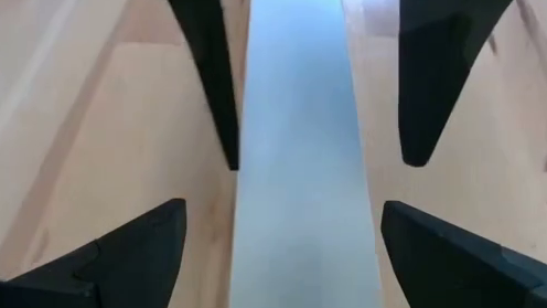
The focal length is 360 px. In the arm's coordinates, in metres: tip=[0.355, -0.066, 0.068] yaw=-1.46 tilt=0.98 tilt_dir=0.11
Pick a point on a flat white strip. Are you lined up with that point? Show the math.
Flat white strip: pixel (296, 163)
Spot straight below the gripper: (281, 253)
Error right in the image: about 0.008 m
Error up in the image: about 0.037 m
Image right, in the arm's axes = (cos(yaw), sin(yaw)) = (cos(-1.46), sin(-1.46)) = (0.111, -0.994)
Image up, in the arm's axes = (-sin(yaw), cos(yaw)) = (0.994, 0.111)
Move = error right * image right + error up * image up = 0.008 * (0.111, -0.994) + 0.037 * (0.994, 0.111) = (0.038, -0.004) m
New position = tip + move = (0.355, -0.066) + (0.038, -0.004) = (0.393, -0.070) m
Length of the move = sqrt(0.038^2 + (-0.004)^2) = 0.038 m
Lined up (within 0.02 m)? 0.038 >= 0.02, so no
